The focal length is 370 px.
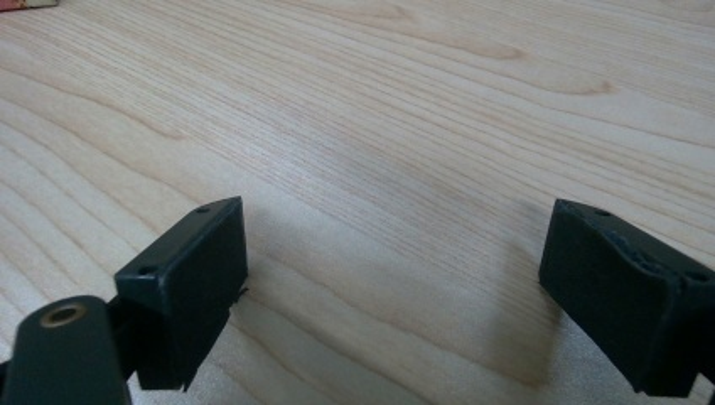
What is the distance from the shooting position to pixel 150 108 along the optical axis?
129 mm

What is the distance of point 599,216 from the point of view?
0.253 ft

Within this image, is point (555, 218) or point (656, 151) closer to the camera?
point (555, 218)

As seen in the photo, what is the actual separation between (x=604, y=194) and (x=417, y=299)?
0.07 metres

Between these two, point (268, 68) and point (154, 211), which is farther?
point (268, 68)

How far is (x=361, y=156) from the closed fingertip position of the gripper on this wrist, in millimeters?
25

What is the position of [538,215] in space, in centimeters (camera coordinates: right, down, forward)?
(5.4, 0.3, 10.8)

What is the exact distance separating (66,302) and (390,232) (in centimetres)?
7.5

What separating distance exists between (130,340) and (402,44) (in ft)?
0.43

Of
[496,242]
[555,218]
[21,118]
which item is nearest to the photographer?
[555,218]

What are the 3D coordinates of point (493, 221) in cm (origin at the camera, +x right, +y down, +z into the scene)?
(4.0, 0.5, 10.8)

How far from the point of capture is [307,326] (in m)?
0.10

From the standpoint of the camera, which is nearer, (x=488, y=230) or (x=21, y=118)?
(x=488, y=230)

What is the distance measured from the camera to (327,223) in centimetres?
10.8

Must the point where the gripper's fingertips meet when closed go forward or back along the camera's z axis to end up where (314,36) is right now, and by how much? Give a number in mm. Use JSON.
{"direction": "forward", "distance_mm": 33}

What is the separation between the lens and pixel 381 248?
0.342ft

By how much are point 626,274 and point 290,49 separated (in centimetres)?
12.8

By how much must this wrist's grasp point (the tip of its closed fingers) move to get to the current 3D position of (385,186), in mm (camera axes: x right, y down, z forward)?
(0, -13, 1)

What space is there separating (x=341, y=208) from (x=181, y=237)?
50 millimetres

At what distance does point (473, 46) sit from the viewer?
0.14 metres

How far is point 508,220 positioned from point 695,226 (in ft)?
0.18

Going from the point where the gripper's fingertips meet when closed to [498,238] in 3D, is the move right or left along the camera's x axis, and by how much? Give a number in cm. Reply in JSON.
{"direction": "right", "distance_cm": 3.2}

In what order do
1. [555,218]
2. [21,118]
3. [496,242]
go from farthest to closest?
[21,118] > [496,242] > [555,218]

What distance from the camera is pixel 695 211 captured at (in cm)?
10.8

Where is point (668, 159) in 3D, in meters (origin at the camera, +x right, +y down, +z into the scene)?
(0.101, -0.014, 0.117)

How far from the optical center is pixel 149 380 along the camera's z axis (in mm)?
65

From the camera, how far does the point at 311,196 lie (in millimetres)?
112
